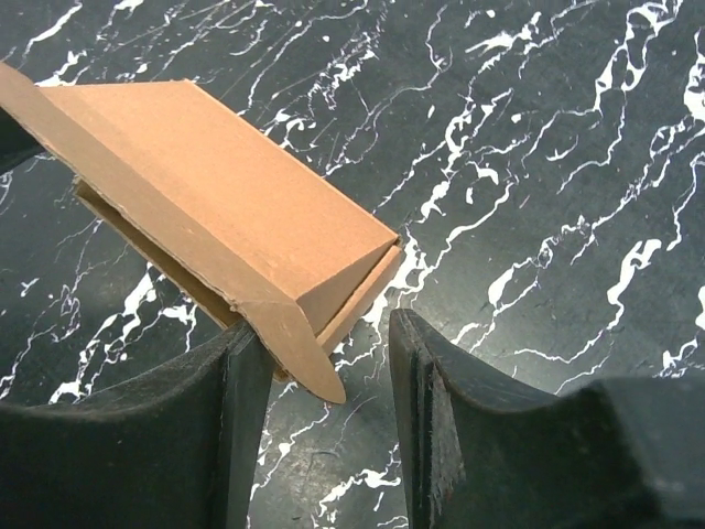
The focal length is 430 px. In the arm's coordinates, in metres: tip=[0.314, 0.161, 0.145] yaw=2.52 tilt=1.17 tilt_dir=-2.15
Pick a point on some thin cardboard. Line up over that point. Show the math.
Thin cardboard: pixel (268, 247)
Where the gripper would land: (357, 353)
Error right in the image ≈ -0.029 m
Error up in the image ≈ 0.034 m
Image right, in the arm's axes = (cos(yaw), sin(yaw)) = (cos(2.52), sin(2.52)) = (-0.813, 0.582)
Image up, in the arm's axes = (-sin(yaw), cos(yaw)) = (-0.582, -0.813)
Move = error right × image right + error up × image up = -0.029 × (-0.813, 0.582) + 0.034 × (-0.582, -0.813) = (0.004, -0.045) m
Target = tip + move = (0.314, 0.161) + (0.004, -0.045) = (0.318, 0.116) m
Length of the move = √(0.004² + (-0.045)²) = 0.045 m
Already lined up (within 0.02 m)? 0.045 ≥ 0.02, so no
